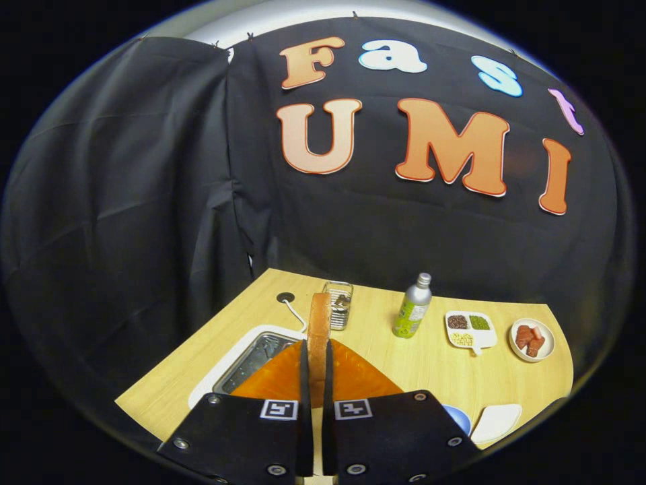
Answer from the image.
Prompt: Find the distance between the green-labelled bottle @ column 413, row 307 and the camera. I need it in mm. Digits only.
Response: 438

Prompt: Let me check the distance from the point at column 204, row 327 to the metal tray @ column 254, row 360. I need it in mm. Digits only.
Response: 336

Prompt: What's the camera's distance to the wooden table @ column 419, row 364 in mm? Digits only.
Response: 393

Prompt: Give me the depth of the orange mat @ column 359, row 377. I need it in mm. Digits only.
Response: 88

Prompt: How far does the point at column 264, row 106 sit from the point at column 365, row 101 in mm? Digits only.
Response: 434

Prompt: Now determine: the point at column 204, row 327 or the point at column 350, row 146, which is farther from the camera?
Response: point at column 350, row 146

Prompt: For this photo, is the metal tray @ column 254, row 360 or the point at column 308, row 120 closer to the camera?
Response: metal tray @ column 254, row 360

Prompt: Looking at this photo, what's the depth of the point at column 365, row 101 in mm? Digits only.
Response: 572

